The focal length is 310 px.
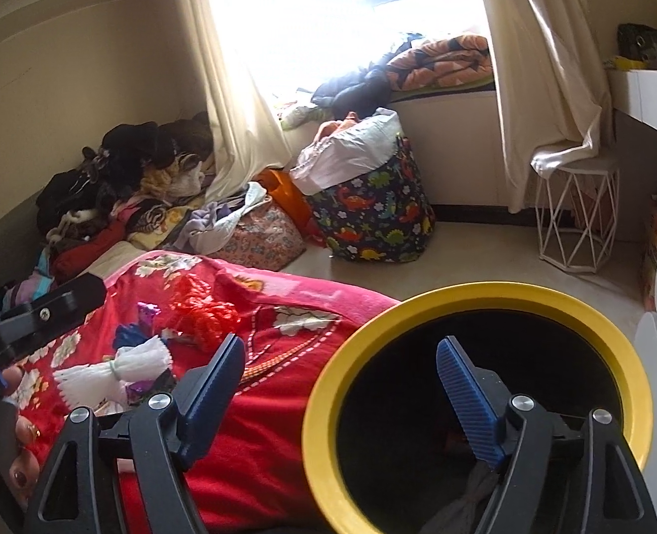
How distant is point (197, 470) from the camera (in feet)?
0.676

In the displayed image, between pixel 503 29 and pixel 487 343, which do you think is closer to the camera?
pixel 487 343

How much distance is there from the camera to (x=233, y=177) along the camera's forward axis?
168.9cm

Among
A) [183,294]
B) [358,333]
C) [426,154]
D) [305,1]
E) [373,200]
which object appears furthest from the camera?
[305,1]

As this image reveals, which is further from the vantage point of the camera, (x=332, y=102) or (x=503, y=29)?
(x=332, y=102)

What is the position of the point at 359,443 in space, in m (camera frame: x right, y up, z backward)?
(0.024, -0.148, -0.224)

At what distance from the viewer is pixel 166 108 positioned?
2.153 m

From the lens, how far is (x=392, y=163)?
1108 mm

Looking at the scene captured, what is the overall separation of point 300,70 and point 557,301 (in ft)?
6.982

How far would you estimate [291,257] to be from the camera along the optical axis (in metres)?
1.627

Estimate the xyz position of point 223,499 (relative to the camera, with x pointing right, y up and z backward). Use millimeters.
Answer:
(-89, -194, -188)

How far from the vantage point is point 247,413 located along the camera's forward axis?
0.248m

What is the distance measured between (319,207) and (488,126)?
81.9 centimetres

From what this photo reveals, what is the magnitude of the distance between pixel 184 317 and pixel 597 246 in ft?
4.345

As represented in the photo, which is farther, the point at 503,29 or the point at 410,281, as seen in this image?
the point at 410,281

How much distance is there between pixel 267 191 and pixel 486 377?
5.460ft

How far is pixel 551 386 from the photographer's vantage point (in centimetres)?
22.5

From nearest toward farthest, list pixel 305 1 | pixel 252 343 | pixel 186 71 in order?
pixel 252 343, pixel 305 1, pixel 186 71

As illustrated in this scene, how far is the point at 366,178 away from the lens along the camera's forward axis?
1095 millimetres

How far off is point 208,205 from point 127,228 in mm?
564

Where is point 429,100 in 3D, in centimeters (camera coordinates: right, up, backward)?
(44.5, 74.2, -115.8)

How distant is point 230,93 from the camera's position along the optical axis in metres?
1.541

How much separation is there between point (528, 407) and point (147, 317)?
40.7cm
